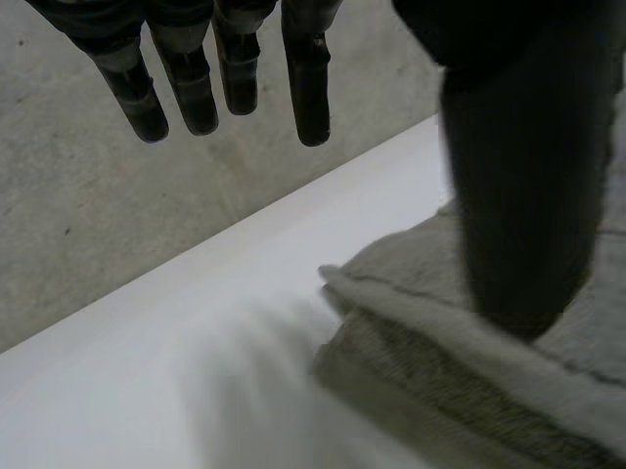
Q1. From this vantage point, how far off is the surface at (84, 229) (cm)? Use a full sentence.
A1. The camera's distance to the surface at (84, 229) comes out to 51.1 centimeters.

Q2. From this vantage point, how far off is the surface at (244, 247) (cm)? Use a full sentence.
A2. The camera's distance to the surface at (244, 247) comes out to 51.7 centimeters.

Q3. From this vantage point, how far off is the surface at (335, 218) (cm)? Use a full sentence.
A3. The camera's distance to the surface at (335, 218) comes out to 49.8 centimeters.

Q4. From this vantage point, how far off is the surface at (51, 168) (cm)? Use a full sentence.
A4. The camera's distance to the surface at (51, 168) comes out to 48.4 centimeters.

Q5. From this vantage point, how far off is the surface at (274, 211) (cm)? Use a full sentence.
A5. The camera's distance to the surface at (274, 211) comes out to 59.7 centimeters.

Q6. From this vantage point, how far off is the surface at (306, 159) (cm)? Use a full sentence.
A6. The camera's distance to the surface at (306, 159) comes out to 65.7 centimeters.

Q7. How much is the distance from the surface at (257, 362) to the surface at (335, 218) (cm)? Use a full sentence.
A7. The surface at (257, 362) and the surface at (335, 218) sit about 23.2 centimeters from each other.

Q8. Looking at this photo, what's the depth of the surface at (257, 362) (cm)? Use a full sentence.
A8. The camera is separated from the surface at (257, 362) by 32.0 centimeters.

